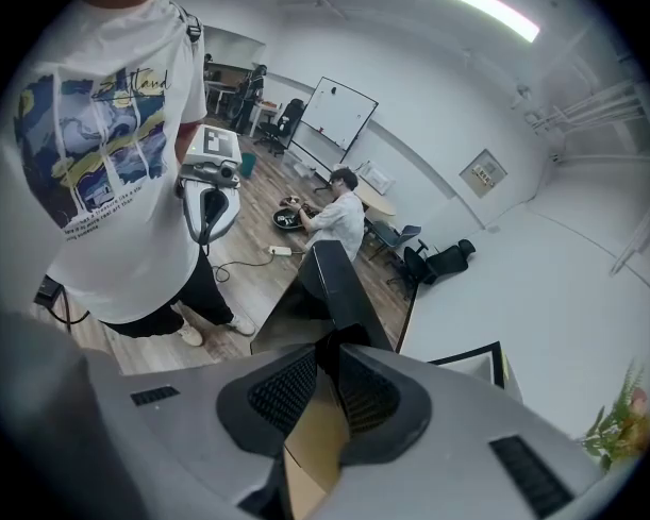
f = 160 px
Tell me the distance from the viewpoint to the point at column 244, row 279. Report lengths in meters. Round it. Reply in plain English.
Looking through the camera, the point at column 244, row 279 is about 1.30m away.
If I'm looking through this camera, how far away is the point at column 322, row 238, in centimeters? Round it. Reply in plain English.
The camera sees the point at column 322, row 238 at a depth of 142cm.
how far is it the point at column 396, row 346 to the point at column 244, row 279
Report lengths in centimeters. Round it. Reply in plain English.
Measured point to point, the point at column 396, row 346 and the point at column 244, row 279 are 180cm apart.
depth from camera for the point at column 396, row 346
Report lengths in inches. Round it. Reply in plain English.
From the viewpoint of this photo, the point at column 396, row 346 is 66in away.
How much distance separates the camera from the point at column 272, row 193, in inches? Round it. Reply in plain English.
The point at column 272, row 193 has a depth from the camera of 85in.
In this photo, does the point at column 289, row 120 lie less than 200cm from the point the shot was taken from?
No.
